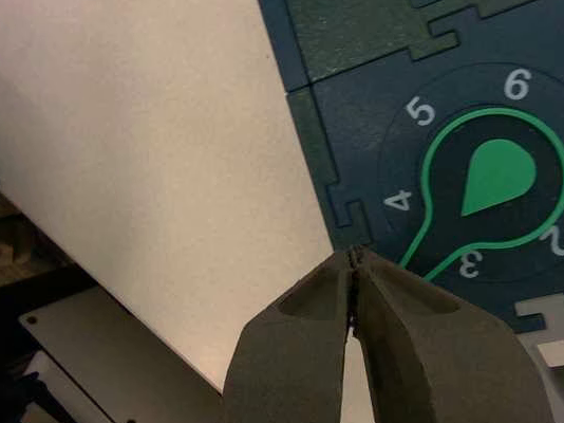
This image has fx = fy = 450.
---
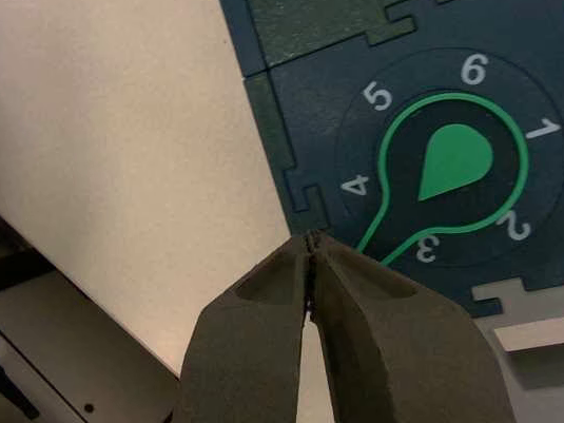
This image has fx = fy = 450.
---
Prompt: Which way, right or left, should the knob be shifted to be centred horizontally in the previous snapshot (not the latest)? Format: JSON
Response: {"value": "left"}

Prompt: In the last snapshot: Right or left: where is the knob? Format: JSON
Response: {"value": "right"}

